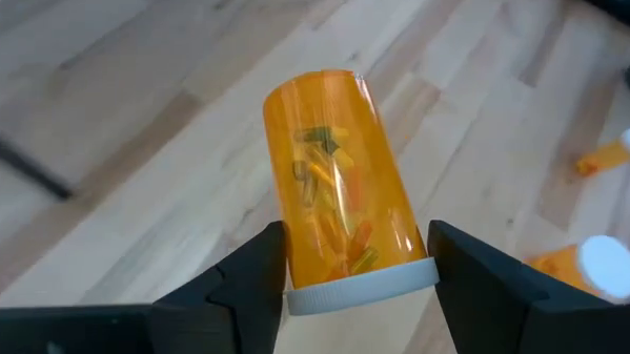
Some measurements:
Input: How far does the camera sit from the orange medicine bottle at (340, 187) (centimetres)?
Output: 9.3 centimetres
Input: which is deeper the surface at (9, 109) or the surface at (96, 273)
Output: the surface at (9, 109)
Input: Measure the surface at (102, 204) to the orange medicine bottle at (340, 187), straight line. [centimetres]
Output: 25.7 centimetres
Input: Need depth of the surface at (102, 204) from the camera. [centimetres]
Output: 27.7 centimetres
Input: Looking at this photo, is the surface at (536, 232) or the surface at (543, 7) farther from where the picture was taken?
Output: the surface at (543, 7)
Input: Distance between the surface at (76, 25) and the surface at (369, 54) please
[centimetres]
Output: 30.2 centimetres
